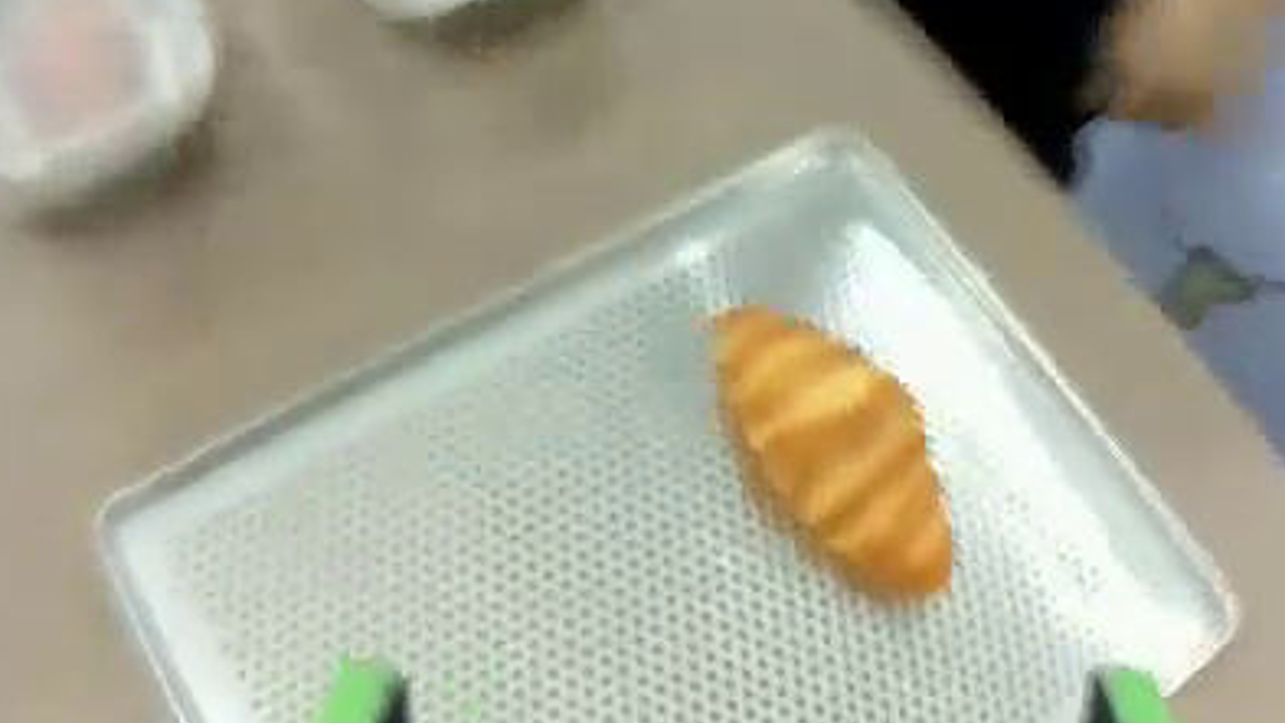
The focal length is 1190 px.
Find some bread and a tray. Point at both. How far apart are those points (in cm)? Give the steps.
Bread: at (832, 446), depth ≈ 46.7 cm
Tray: at (550, 662), depth ≈ 45.6 cm
Offset in the image plane ≈ 14.1 cm
Depth offset = 46.7 − 45.6 = 1.1 cm
Distance = √(offset in the image plane² + depth offset²) = √(14.1² + 1.1²) = 14.1 cm
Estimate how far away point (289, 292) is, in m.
0.514
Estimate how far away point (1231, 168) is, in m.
1.815
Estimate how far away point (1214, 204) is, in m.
1.773
